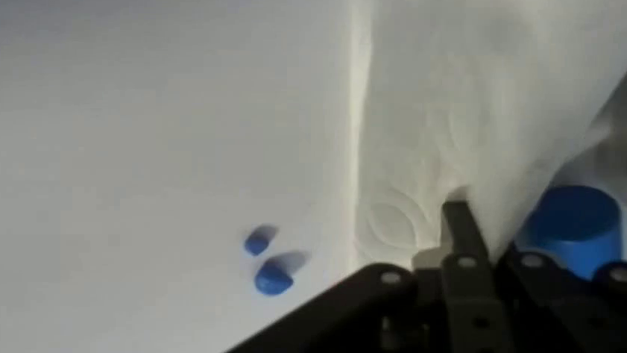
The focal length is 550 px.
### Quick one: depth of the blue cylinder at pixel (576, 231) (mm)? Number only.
175

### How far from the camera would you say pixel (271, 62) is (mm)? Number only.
143

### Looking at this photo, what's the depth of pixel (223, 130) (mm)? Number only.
147

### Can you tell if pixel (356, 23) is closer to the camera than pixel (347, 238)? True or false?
True

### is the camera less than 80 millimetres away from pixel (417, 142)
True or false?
False

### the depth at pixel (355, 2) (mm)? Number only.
143

